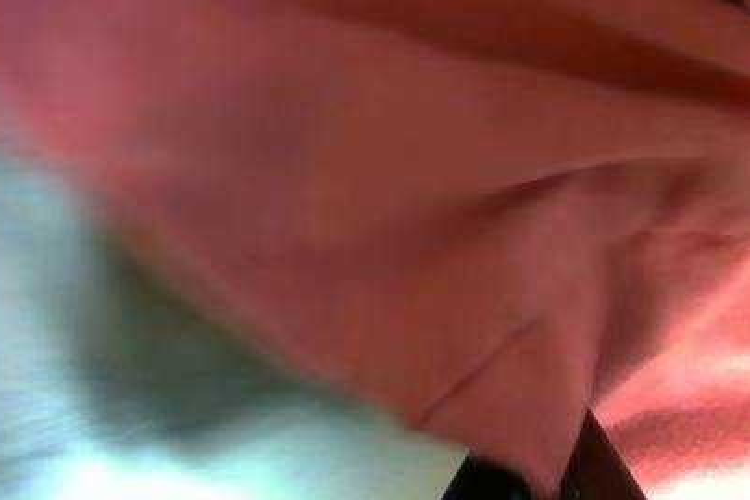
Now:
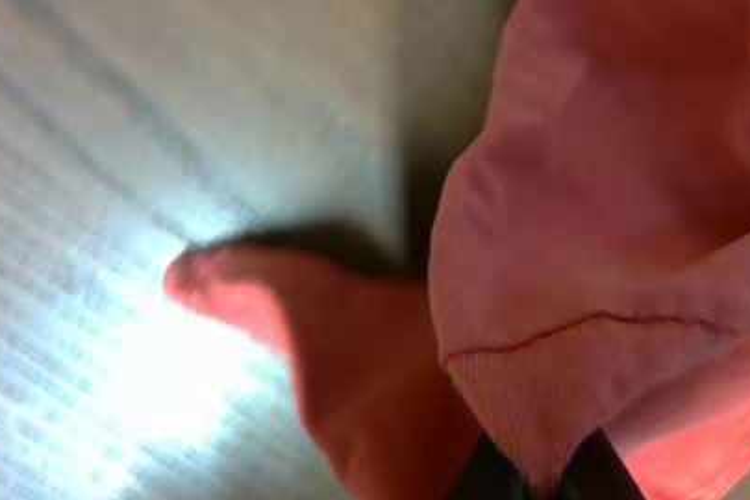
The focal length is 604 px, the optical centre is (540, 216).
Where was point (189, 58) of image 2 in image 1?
out of view
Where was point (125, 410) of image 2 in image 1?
out of view
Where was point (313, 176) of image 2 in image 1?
out of view
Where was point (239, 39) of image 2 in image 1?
out of view
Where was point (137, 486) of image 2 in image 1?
out of view
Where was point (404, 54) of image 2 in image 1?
out of view
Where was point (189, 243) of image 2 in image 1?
out of view
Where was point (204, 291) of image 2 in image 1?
out of view
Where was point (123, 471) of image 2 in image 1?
out of view
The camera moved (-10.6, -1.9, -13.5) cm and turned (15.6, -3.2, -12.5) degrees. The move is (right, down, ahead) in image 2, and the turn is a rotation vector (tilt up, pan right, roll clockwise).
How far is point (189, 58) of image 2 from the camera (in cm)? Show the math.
In image 1: out of view, so can't triangulate
Depth ≈ 16.1 cm
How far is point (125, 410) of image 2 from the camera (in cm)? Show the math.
In image 1: out of view, so can't triangulate
Depth ≈ 16.7 cm
